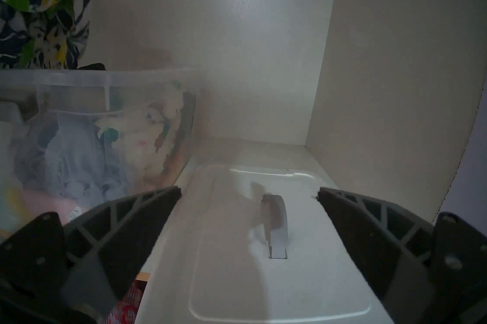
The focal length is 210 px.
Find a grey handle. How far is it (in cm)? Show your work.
Position in the image: (274, 201)
Edges: (272, 194), (281, 258)
Apparent size = sqrt((281 - 272)**2 + (258 - 194)**2) = 65 px
True size ~ 9.5 cm
Depth = focal length * true size / apparent size = 210 * 9.5 / 65 = 30.7 cm
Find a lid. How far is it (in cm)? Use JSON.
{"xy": [220, 289], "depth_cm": 21.6}
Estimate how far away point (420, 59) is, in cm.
29.2
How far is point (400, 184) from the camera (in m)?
0.316
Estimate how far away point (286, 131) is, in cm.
74.2
